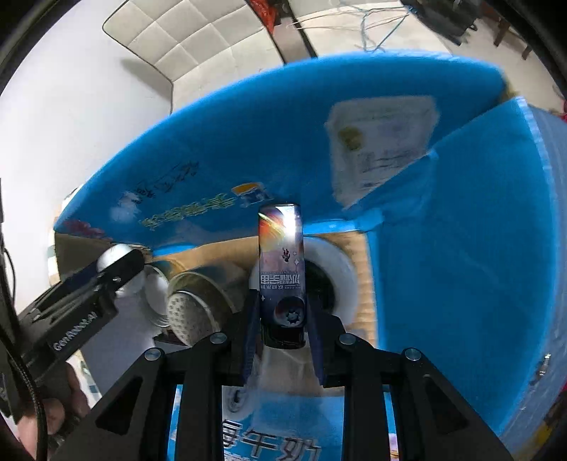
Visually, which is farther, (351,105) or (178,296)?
(178,296)

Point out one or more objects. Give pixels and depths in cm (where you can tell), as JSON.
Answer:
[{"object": "white tape roll", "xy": [340, 273], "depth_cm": 13.3}, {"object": "metal mesh-topped container", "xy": [188, 312]}, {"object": "slim dark printed can", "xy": [282, 262], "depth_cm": 11.2}]

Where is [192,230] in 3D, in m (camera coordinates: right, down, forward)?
(-0.076, -0.007, 0.162)

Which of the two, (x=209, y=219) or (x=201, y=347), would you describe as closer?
(x=201, y=347)

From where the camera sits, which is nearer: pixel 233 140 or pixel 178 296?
pixel 233 140

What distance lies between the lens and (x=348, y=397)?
50 mm

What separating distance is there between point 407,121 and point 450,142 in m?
0.026

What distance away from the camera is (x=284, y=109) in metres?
0.063

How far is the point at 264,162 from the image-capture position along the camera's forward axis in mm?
91

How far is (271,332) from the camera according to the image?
10.8 cm

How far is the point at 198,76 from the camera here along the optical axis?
51.8cm

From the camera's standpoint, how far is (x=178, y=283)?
148 millimetres

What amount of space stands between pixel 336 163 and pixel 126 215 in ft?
0.475

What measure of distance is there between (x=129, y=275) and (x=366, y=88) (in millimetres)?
216

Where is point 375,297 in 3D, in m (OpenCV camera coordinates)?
(0.065, 0.044, 0.151)

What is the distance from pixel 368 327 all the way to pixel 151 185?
17.6 centimetres

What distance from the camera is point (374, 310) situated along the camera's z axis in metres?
0.151

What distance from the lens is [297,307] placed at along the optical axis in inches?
4.23
